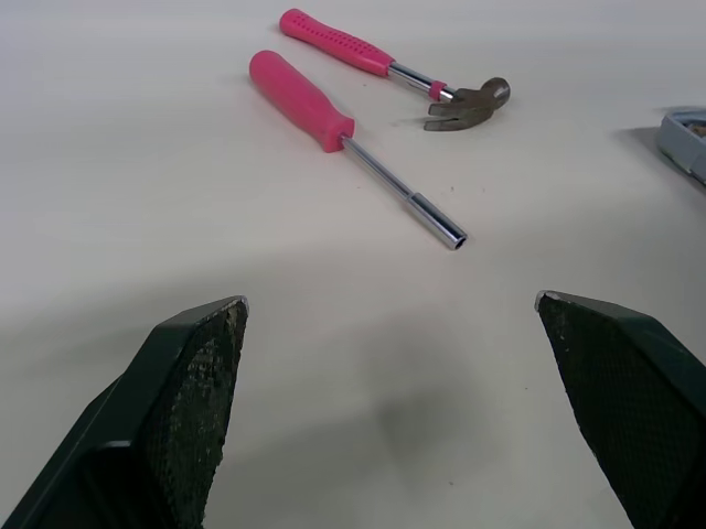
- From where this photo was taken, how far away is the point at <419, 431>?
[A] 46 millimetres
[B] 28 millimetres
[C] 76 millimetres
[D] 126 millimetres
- D
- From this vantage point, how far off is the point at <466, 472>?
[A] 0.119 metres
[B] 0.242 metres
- A
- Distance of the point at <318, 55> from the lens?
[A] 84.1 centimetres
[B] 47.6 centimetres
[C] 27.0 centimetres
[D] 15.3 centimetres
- C
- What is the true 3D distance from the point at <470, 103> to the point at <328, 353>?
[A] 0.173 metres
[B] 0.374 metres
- A
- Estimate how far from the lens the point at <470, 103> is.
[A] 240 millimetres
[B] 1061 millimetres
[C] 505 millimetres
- A
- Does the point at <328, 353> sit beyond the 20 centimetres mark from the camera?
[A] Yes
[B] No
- B
